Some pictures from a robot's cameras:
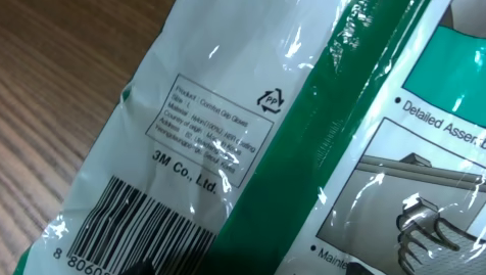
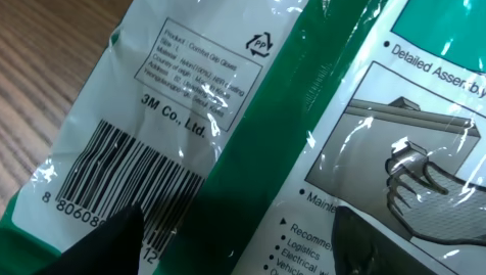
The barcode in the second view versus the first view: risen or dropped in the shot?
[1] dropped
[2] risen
2
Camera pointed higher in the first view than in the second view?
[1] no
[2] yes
2
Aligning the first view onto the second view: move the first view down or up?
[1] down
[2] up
2
